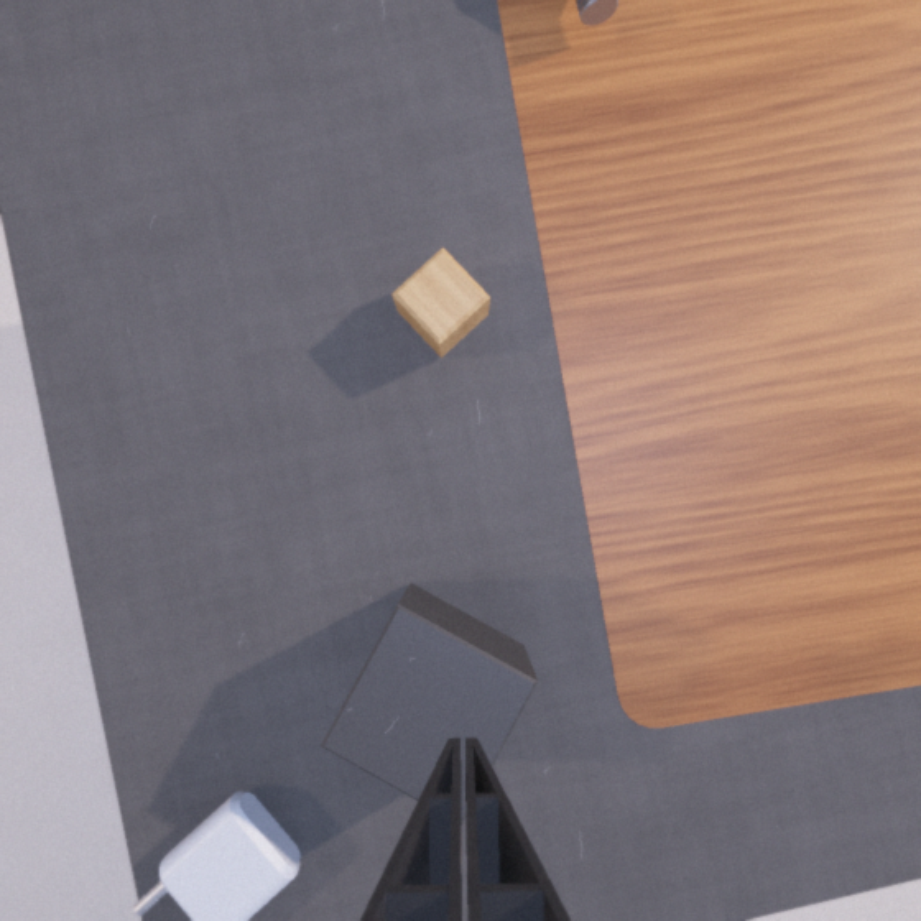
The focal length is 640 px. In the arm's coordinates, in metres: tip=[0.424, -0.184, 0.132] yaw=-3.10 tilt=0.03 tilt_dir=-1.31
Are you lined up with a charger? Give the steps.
Charger: pixel (227, 864)
Spot straight below the gripper: (463, 719)
Gap right in the image ~ -0.077 m
Gap up in the image ~ -0.055 m
Image right, in the arm's axes = (cos(yaw), sin(yaw)) = (cos(-3.10), sin(-3.10)) = (-0.999, -0.042)
Image up, in the arm's axes = (-sin(yaw), cos(yaw)) = (0.042, -0.999)
Move = gap right * image right + gap up * image up = -0.077 * (-0.999, -0.042) + (-0.055) * (0.042, -0.999) = (0.075, 0.058) m
Goal = tip + move = (0.424, -0.184) + (0.075, 0.058) = (0.499, -0.126) m
Length of the move = sqrt(0.075**2 + 0.058**2) = 0.095 m
Lined up (within 0.02 m)? 0.095 >= 0.02, so no
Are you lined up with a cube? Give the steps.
Cube: pixel (431, 693)
Spot straight below the gripper: (463, 719)
Gap right in the image ~ -0.009 m
Gap up in the image ~ 0.007 m
Image right, in the arm's axes = (cos(yaw), sin(yaw)) = (cos(-3.10), sin(-3.10)) = (-0.999, -0.042)
Image up, in the arm's axes = (-sin(yaw), cos(yaw)) = (0.042, -0.999)
Move = gap right * image right + gap up * image up = -0.009 * (-0.999, -0.042) + 0.007 * (0.042, -0.999) = (0.009, -0.007) m
Goal = tip + move = (0.424, -0.184) + (0.009, -0.007) = (0.433, -0.191) m
Length of the move = sqrt(0.009**2 + (-0.007)**2) = 0.011 m
Lined up (within 0.02 m)? 0.011 < 0.02, so yes
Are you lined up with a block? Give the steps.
Block: pixel (441, 301)
Spot straight below the gripper: (463, 719)
Gap right in the image ~ -0.006 m
Gap up in the image ~ 0.127 m
Image right, in the arm's axes = (cos(yaw), sin(yaw)) = (cos(-3.10), sin(-3.10)) = (-0.999, -0.042)
Image up, in the arm's axes = (-sin(yaw), cos(yaw)) = (0.042, -0.999)
Move = gap right * image right + gap up * image up = -0.006 * (-0.999, -0.042) + 0.127 * (0.042, -0.999) = (0.011, -0.127) m
Goal = tip + move = (0.424, -0.184) + (0.011, -0.127) = (0.435, -0.311) m
Length of the move = sqrt(0.011**2 + (-0.127)**2) = 0.127 m
Lined up (within 0.02 m)? 0.127 >= 0.02, so no
